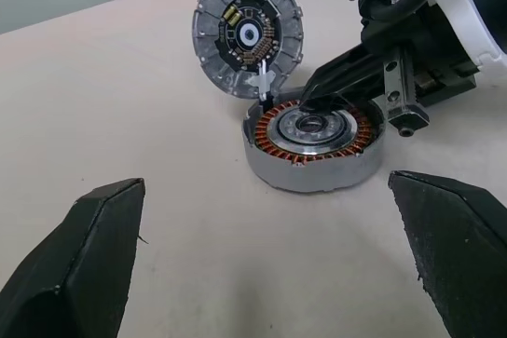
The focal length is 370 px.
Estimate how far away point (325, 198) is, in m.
0.199
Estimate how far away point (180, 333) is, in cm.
15.2
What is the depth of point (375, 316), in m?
0.146
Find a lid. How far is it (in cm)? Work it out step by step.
Location: (247, 22)
Opposite edges: (193, 32), (302, 32)
Apparent size = 302 − 193 = 109 px
True size ≈ 6.8 cm
Depth = focal length × true size / apparent size = 370 × 6.8 / 109 = 23.1 cm
